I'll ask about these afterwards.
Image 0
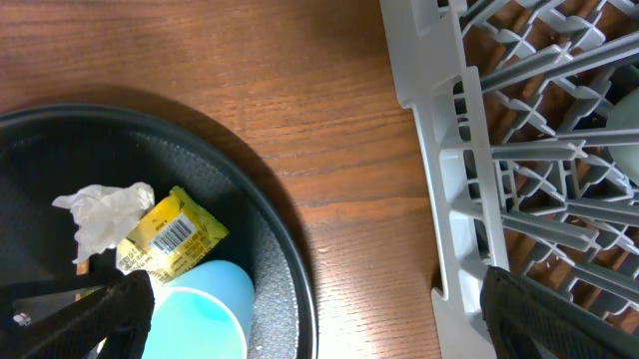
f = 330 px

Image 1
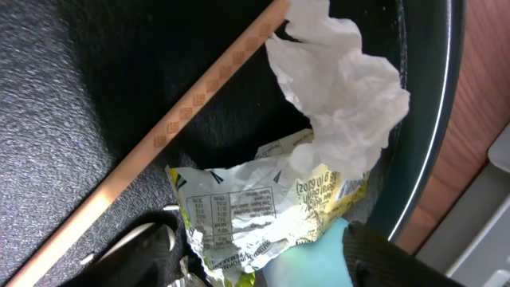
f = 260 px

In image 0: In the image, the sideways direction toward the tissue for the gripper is left.
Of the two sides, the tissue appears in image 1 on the right.
